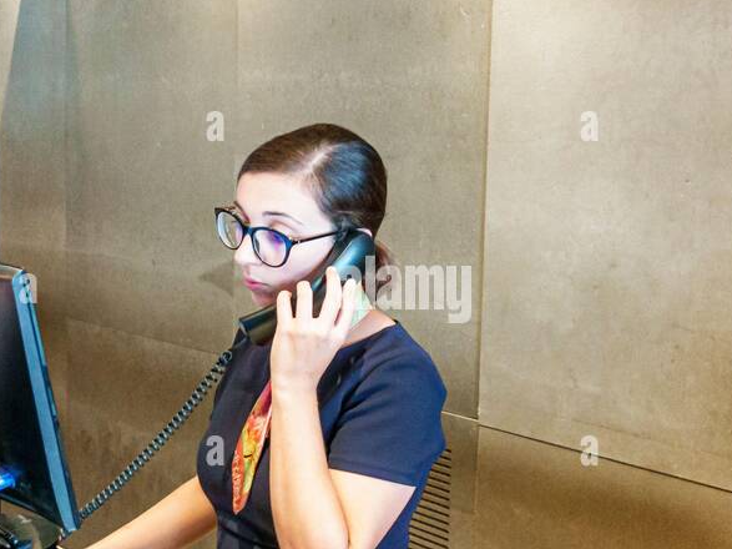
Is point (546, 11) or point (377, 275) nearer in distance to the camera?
point (377, 275)

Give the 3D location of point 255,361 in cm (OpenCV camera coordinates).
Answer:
(-19, 15, 219)

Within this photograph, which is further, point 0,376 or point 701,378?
point 701,378

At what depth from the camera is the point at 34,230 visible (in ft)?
18.0

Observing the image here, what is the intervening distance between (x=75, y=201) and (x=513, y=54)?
2.55m

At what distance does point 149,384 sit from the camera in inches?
186

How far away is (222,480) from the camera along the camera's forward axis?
6.84ft

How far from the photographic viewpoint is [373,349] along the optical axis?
200 centimetres

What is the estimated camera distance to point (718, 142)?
2699 mm

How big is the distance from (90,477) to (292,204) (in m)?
3.40

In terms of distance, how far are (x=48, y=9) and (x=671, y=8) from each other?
10.8 feet

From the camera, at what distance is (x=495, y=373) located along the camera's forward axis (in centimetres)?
325

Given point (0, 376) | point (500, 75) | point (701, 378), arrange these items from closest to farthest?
1. point (0, 376)
2. point (701, 378)
3. point (500, 75)

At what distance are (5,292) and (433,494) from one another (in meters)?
1.93

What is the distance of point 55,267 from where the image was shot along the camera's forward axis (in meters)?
5.33

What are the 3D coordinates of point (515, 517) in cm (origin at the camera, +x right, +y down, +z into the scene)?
(39, 63, 319)

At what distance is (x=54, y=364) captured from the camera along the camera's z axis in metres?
5.34

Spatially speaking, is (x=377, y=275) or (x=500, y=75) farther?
(x=500, y=75)

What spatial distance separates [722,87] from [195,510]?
56.5 inches

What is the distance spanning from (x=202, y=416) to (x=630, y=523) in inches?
76.7

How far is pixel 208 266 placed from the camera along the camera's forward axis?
4348 mm

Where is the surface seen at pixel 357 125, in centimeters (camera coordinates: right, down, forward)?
(-2, -44, 370)

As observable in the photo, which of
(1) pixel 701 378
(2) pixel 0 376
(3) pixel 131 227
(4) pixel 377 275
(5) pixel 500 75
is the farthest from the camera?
(3) pixel 131 227
